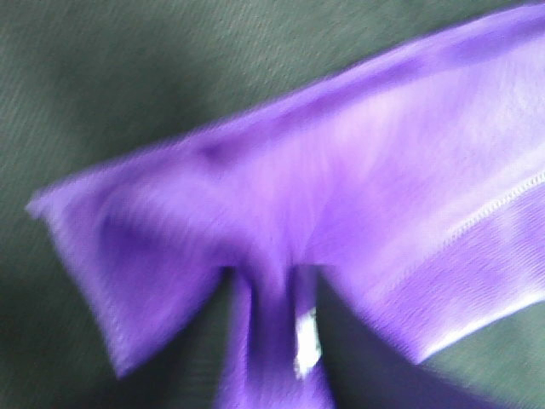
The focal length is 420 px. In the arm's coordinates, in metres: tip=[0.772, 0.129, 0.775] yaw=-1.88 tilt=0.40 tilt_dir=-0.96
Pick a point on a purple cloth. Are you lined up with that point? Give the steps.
Purple cloth: at (358, 196)
Spot straight below the gripper: (241, 262)
Error right in the image ≈ 0.050 m
Error up in the image ≈ 0.025 m
Image right, in the arm's axes = (cos(yaw), sin(yaw)) = (cos(-1.88), sin(-1.88)) = (-0.304, -0.953)
Image up, in the arm's axes = (-sin(yaw), cos(yaw)) = (0.953, -0.304)
Move = error right * image right + error up * image up = 0.050 * (-0.304, -0.953) + 0.025 * (0.953, -0.304) = (0.009, -0.055) m
Target = tip + move = (0.772, 0.129) + (0.009, -0.055) = (0.781, 0.074) m
Distance to move = sqrt(0.009^2 + (-0.055)^2) = 0.056 m
Lined up (within 0.02 m)? 0.056 >= 0.02, so no
